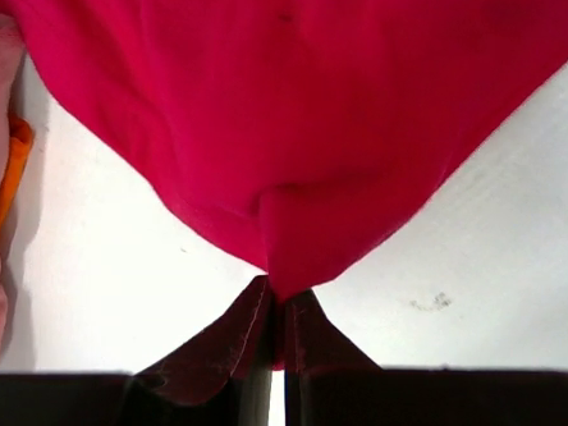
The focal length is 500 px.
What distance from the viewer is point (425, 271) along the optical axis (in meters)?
0.205

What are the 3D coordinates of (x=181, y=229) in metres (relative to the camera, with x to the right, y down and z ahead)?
(-0.048, 0.008, 0.233)

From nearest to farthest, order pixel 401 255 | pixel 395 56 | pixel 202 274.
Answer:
pixel 395 56, pixel 401 255, pixel 202 274

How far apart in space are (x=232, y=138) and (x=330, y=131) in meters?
0.033

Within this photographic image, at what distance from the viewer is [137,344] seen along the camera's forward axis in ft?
0.964

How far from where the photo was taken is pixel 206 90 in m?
0.168

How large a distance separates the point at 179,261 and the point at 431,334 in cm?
12.4

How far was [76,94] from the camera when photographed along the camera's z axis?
0.192m

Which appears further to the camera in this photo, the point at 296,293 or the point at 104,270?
the point at 104,270

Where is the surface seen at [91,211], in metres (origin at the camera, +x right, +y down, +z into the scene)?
(-0.093, 0.000, 0.245)

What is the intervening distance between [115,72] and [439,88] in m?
0.115

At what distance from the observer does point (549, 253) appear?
0.183 metres

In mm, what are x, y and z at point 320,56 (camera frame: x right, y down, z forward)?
(11, -48, 156)

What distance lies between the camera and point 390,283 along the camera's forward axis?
21.3 cm

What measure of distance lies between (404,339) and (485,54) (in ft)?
0.438

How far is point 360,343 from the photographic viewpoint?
0.777ft

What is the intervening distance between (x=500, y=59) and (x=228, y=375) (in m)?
0.122

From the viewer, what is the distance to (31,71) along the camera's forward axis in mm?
210

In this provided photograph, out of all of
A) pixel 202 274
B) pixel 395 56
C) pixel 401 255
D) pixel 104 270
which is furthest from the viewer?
pixel 104 270

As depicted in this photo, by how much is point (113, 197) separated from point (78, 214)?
0.086 ft

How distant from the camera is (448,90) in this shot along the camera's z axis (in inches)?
5.96

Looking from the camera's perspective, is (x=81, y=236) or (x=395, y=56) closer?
(x=395, y=56)
